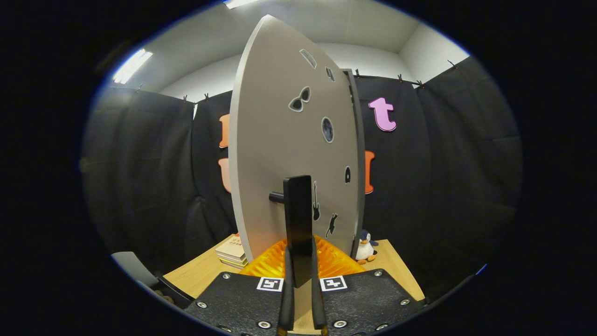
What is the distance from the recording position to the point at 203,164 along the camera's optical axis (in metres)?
0.765

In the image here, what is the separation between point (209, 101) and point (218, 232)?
3.124ft

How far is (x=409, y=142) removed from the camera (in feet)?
1.975

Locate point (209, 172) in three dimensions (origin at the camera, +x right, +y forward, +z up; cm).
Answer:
(-53.7, 76.2, 0.8)

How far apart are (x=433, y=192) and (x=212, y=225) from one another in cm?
128.6

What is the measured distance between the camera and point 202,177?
2.533 ft

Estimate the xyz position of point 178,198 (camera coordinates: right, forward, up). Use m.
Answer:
(-0.722, 0.660, -0.163)

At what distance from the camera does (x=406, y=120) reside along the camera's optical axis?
598mm

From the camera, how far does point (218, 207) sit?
0.766 meters

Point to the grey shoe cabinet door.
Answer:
(284, 140)

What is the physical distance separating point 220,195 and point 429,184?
1.132 meters

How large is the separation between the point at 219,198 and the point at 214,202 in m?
0.052

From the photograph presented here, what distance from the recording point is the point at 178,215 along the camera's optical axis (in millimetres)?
639

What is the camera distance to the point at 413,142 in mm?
596

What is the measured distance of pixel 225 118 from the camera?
72.3 cm
